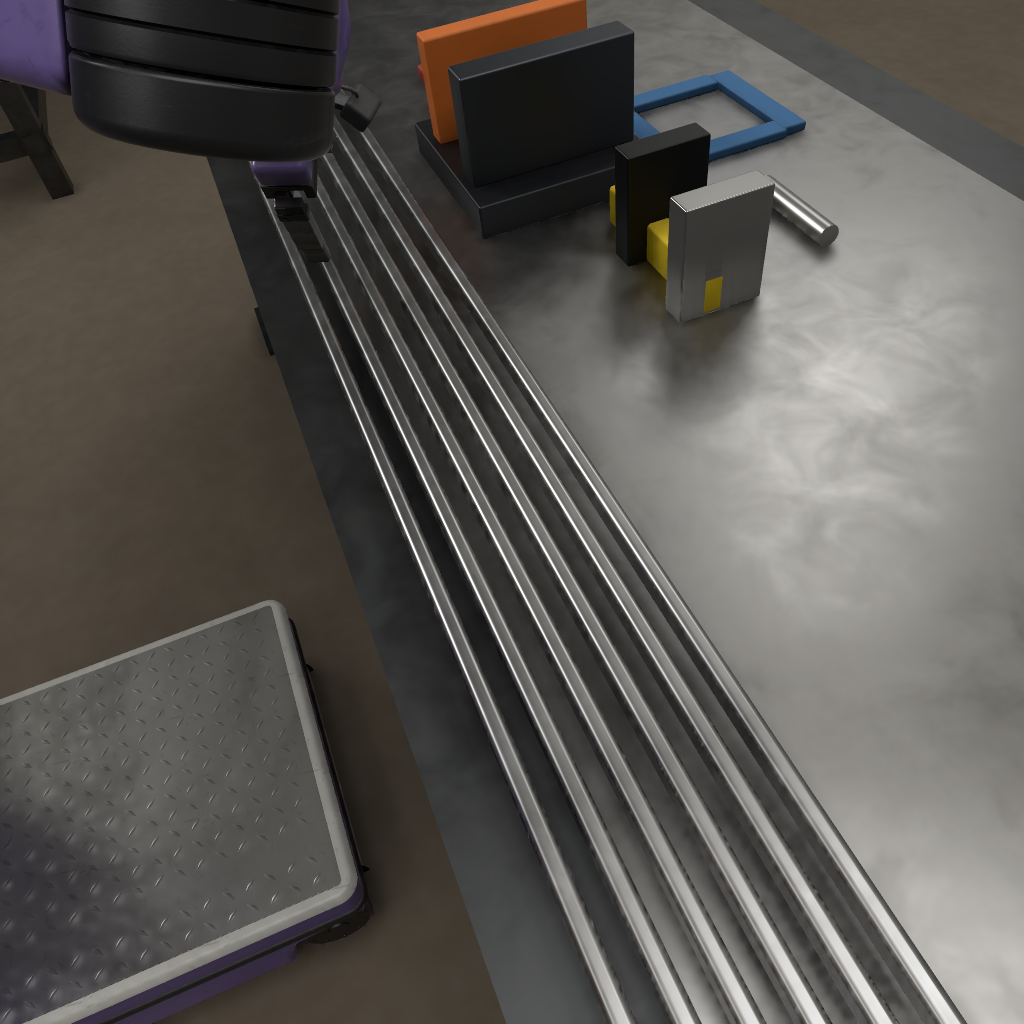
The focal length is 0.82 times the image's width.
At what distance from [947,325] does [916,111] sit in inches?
16.78

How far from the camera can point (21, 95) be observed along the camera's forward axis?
8.461ft

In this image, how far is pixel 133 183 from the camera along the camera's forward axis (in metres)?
2.83

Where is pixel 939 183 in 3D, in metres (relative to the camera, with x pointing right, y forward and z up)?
(0.474, 0.941, 0.364)

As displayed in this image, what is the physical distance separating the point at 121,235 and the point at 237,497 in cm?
128.5

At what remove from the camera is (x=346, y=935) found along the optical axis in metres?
1.22

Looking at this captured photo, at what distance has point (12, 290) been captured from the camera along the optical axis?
97.24 inches

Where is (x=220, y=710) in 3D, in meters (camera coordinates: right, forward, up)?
(-0.438, 1.278, -0.298)

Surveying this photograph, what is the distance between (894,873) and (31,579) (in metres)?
1.74

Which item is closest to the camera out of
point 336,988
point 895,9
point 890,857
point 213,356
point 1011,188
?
point 890,857

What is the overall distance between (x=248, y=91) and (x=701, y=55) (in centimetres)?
109.7

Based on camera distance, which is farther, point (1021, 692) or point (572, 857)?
point (1021, 692)

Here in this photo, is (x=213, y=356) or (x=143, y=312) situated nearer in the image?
(x=213, y=356)

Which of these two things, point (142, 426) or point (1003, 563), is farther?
point (142, 426)

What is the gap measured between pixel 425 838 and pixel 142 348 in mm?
1543

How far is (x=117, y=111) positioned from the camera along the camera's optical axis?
0.31 m

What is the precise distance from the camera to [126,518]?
1.82 m

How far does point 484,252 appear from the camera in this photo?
94.4cm

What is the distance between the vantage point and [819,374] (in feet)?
2.50

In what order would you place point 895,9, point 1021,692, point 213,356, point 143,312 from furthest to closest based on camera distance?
1. point 895,9
2. point 143,312
3. point 213,356
4. point 1021,692

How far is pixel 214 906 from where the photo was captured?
1.09m

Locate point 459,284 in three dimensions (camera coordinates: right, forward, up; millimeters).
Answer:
(-52, 847, 227)

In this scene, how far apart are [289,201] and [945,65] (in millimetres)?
2851
